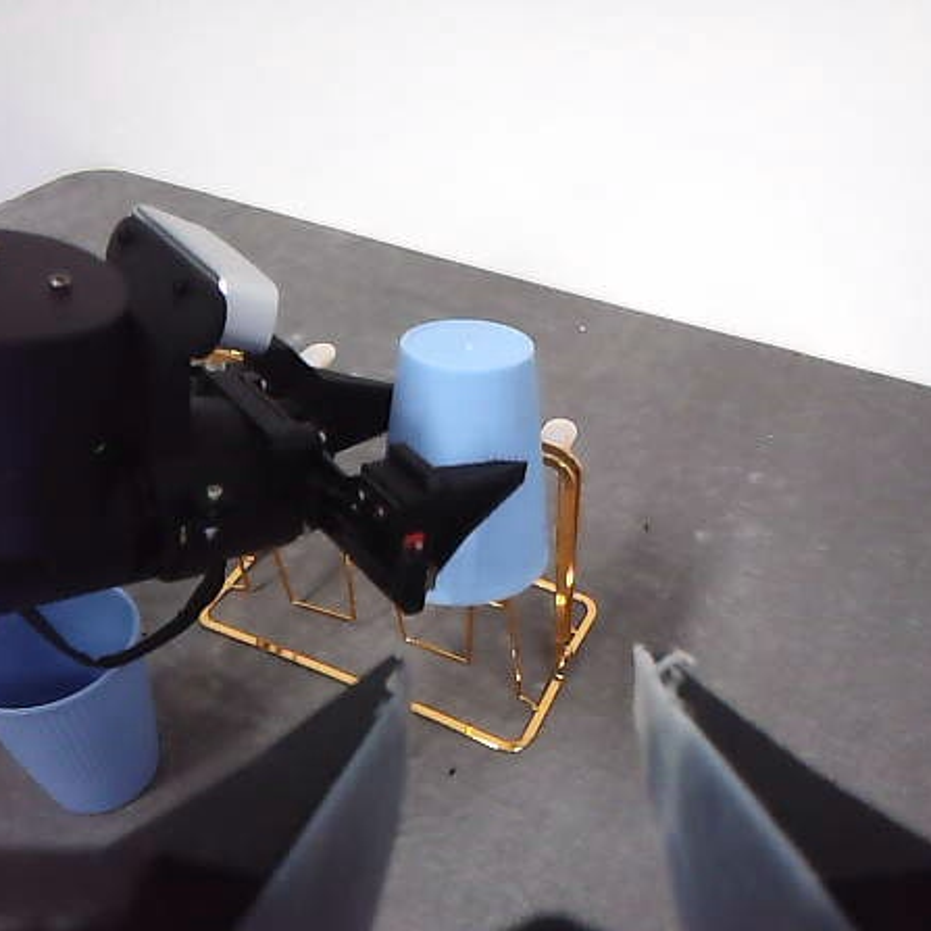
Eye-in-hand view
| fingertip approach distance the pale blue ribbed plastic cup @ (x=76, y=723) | 248 millimeters |
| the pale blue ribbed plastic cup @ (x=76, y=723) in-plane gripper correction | 210 millimeters left, then 179 millimeters down |
